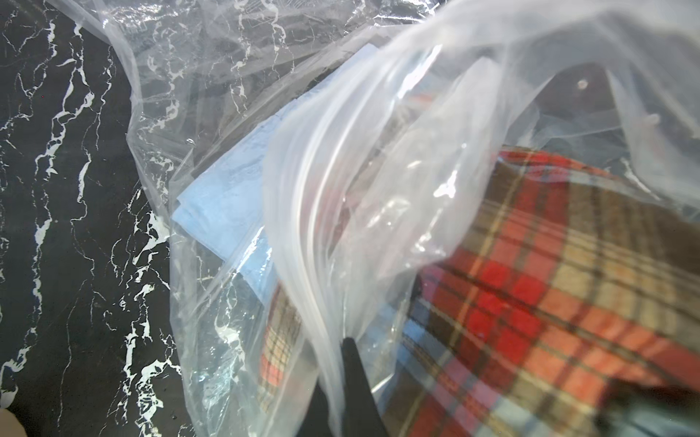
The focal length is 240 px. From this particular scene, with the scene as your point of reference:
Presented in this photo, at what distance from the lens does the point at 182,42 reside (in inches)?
13.32

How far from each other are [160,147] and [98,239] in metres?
0.12

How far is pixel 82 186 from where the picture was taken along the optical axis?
0.29 metres

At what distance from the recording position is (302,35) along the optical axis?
352 millimetres

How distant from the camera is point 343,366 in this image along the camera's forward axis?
3.05 inches

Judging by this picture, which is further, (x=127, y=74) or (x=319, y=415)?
(x=127, y=74)

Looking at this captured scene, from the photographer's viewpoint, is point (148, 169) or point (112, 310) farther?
point (148, 169)

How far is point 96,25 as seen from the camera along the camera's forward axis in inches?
13.30

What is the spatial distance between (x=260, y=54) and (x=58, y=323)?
37.7 cm

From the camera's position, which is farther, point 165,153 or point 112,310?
point 165,153

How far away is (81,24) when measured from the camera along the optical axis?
0.34 meters

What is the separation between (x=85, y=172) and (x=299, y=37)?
31.7 cm

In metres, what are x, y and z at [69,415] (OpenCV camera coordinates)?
(-0.271, 0.188, 0.242)

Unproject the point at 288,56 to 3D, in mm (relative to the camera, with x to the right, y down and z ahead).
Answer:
(-75, -206, 343)

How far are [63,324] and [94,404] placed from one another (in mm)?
85

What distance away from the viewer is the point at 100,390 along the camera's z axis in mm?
249

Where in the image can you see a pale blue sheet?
(227,197)

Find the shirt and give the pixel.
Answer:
(549, 302)

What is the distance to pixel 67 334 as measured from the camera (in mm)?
257
